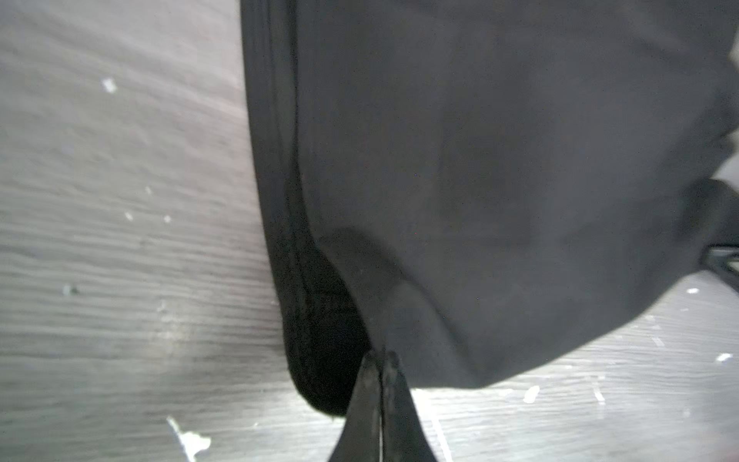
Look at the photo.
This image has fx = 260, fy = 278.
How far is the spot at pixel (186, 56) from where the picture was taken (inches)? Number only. 3.8
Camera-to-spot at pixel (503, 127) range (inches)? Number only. 5.3
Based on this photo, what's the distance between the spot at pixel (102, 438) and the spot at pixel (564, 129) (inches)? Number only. 9.6
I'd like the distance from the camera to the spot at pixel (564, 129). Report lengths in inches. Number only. 5.9
